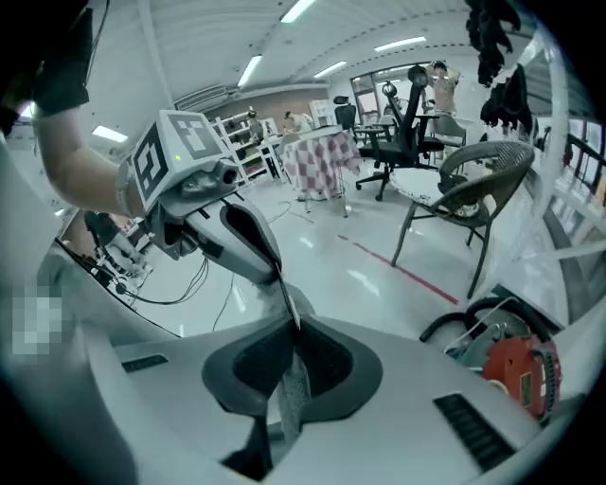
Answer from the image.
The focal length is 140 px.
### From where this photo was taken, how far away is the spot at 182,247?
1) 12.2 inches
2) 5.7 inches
2

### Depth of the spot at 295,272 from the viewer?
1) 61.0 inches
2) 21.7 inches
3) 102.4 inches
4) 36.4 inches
4

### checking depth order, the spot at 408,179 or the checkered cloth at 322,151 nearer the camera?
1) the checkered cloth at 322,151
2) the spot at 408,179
2

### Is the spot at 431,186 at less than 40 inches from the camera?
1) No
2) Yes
2

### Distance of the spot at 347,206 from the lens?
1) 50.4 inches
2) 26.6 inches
1

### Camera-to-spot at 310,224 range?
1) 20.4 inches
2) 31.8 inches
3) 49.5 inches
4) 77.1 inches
3

